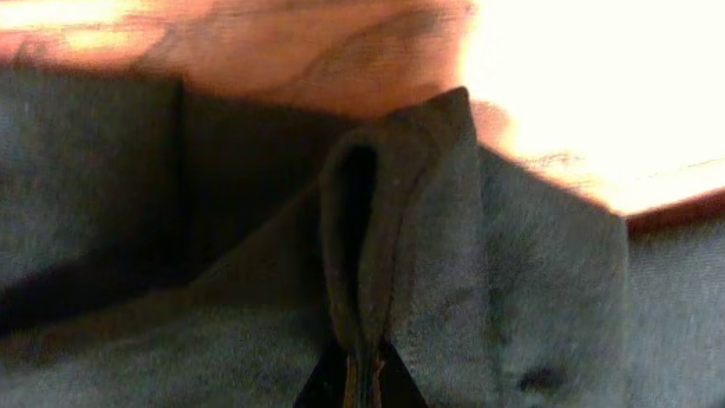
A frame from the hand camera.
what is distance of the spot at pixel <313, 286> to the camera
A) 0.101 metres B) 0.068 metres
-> A
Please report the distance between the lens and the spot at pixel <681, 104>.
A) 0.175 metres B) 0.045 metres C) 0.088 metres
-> C
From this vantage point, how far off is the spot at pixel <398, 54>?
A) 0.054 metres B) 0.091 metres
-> B
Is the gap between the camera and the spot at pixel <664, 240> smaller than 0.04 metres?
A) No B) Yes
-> A
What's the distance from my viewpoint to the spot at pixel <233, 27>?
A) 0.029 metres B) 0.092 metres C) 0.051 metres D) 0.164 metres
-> B
